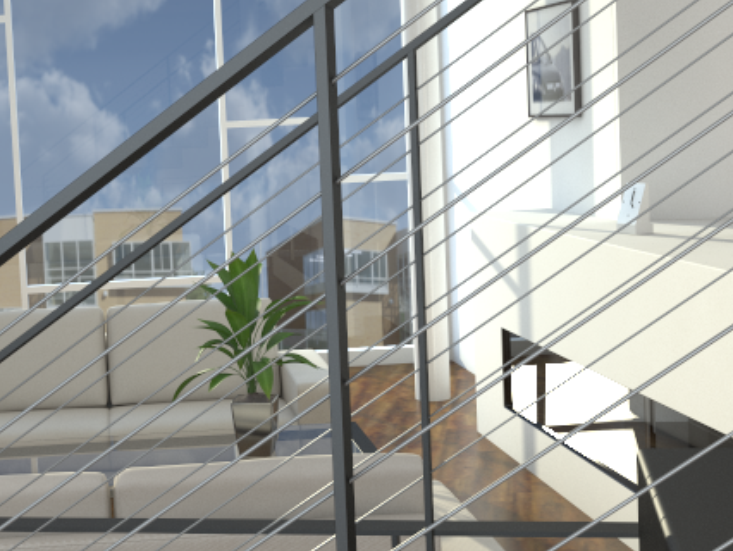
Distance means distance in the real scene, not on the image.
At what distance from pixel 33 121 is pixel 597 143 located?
9.90ft

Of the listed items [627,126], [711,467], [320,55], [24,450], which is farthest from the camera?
[627,126]

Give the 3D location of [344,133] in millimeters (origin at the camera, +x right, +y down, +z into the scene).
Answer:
(-108, -696, 7498)

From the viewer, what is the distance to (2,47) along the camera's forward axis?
7.14 metres

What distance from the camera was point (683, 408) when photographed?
3.96 meters

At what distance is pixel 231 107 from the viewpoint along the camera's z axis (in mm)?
7379

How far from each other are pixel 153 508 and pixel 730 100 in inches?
112

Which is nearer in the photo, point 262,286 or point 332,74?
point 332,74

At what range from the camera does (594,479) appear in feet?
15.3

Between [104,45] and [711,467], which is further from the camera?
[104,45]

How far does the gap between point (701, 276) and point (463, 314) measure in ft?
11.8

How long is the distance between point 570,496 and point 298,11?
13.4ft

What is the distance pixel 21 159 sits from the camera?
284 inches

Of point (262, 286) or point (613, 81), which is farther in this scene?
point (262, 286)

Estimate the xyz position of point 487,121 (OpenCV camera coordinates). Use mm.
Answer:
(521, -671, 6736)

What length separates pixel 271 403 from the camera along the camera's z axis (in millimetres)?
4328

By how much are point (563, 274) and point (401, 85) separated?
288cm

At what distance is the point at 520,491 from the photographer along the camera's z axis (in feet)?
16.6

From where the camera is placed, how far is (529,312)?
5213 mm

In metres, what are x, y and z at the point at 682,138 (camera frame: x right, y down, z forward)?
(1.02, -0.45, 5.15)

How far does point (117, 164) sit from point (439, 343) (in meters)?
5.62

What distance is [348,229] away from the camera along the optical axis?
7.55 meters

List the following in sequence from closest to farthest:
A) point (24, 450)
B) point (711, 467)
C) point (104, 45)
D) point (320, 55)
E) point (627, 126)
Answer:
point (320, 55)
point (711, 467)
point (24, 450)
point (627, 126)
point (104, 45)
